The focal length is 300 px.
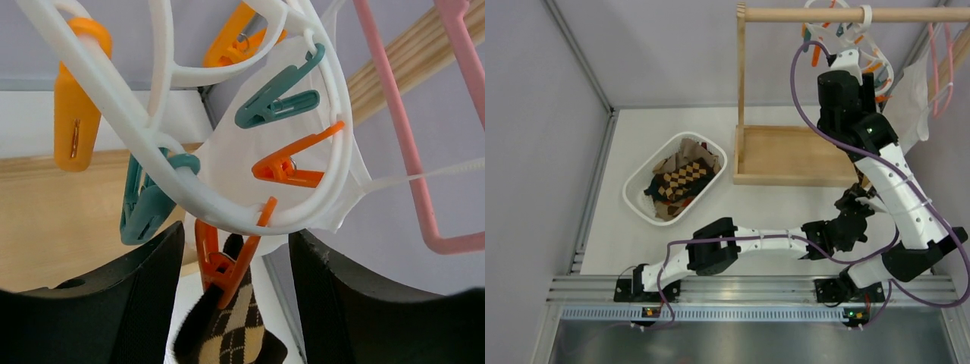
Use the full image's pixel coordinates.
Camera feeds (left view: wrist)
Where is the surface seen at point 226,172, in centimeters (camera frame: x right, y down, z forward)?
(-2.6, -2.0, 50.2)

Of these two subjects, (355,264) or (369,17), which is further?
(369,17)

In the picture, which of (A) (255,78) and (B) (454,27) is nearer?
(B) (454,27)

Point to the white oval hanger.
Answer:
(189, 193)

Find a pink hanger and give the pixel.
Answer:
(409, 151)

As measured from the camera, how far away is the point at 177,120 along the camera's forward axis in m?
0.65

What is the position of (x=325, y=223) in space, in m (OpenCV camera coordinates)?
(0.091, 0.043, 0.327)

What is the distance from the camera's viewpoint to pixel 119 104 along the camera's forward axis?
82mm

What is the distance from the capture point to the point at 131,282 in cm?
7.8

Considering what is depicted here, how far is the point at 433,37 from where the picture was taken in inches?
9.80

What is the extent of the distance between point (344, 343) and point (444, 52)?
271 millimetres

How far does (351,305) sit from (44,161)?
502 mm

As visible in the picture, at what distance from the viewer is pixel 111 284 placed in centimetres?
7.3

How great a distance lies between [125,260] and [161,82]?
0.188 feet

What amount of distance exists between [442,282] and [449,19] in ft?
1.06

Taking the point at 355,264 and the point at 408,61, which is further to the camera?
the point at 408,61

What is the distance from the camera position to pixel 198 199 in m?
0.10

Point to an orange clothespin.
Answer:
(224, 261)

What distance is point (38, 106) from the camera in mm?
520

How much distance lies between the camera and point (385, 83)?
0.26 metres

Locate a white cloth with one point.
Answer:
[250,163]
